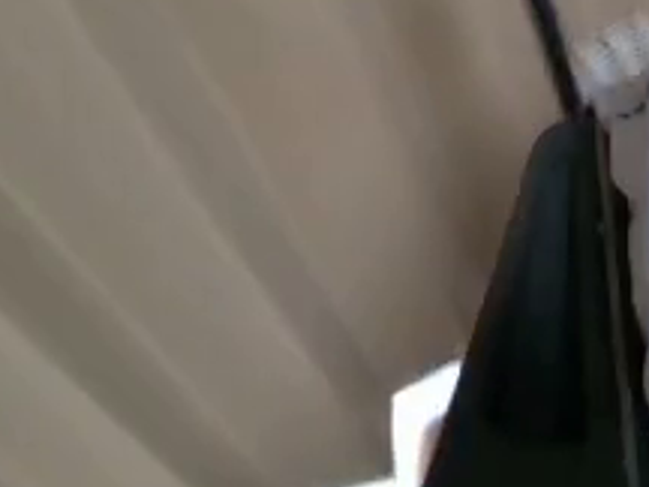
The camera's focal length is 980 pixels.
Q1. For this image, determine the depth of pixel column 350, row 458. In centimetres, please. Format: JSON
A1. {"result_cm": 116.8}

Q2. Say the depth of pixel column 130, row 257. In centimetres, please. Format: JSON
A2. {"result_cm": 91.6}

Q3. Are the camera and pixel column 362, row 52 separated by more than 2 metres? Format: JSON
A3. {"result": false}

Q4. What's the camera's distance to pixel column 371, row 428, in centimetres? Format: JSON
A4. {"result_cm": 117.4}

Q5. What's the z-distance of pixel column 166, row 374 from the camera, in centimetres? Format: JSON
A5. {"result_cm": 98.6}

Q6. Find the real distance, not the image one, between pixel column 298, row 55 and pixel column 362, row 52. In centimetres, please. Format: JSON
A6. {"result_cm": 7.1}

